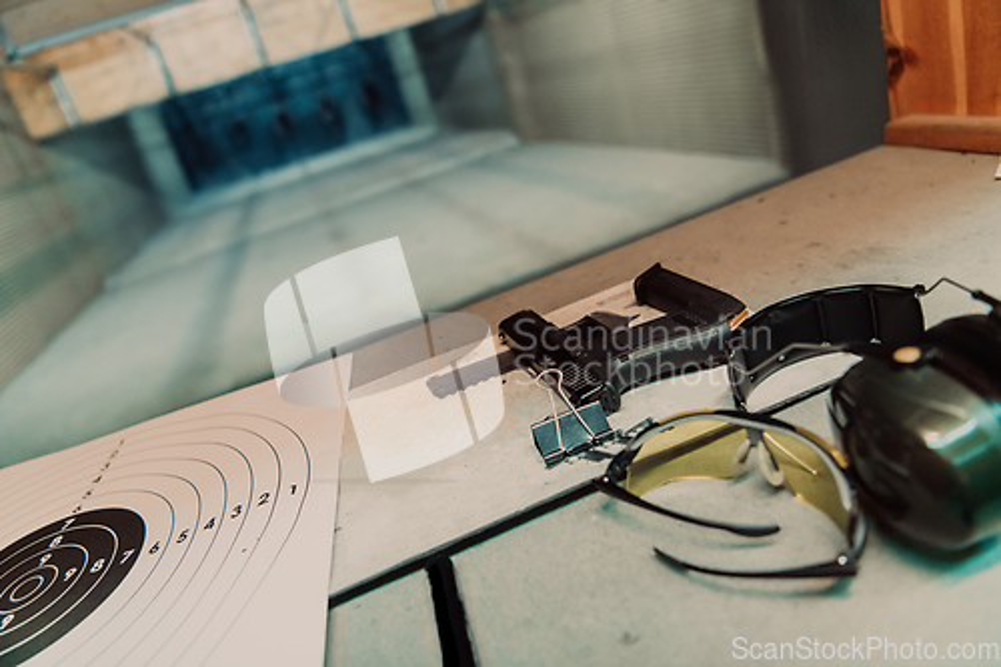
Next: depth of the padded headband cushion at (821, 329) minus depth of the yellow lens of glasses at (731, 461). Use mm.
=> About 79 mm
depth from camera for the point at (489, 543)
Use mm.
=> About 438 mm
Going by depth from the camera, is the point at (919, 431) the nearer one relative to the point at (1, 83)? True or false?
=> True
Report the depth value at the point at (63, 43). Use mm.
=> About 758 mm
